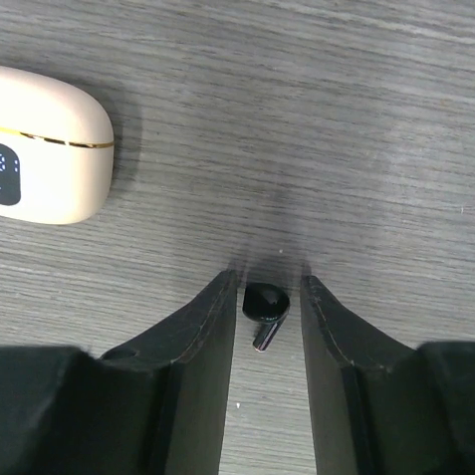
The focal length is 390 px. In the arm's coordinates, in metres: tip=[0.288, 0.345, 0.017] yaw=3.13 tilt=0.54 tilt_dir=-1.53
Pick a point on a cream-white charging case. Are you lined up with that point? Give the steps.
Cream-white charging case: at (35, 138)
Where the gripper would land: (267, 285)
Offset right in the picture: about -0.064 m
Offset up in the picture: about 0.057 m
Picture right, in the arm's axes = (cos(yaw), sin(yaw)) = (cos(3.13), sin(3.13)) = (-1.000, 0.012)
Picture up, in the arm's axes = (-sin(yaw), cos(yaw)) = (-0.012, -1.000)
Move = offset right * picture right + offset up * picture up = -0.064 * (-1.000, 0.012) + 0.057 * (-0.012, -1.000) = (0.063, -0.058) m
Target = tip + move = (0.288, 0.345) + (0.063, -0.058) = (0.351, 0.287) m
Distance to move = sqrt(0.063^2 + (-0.058)^2) = 0.086 m
Lined up (within 0.02 m)? 0.086 >= 0.02, so no
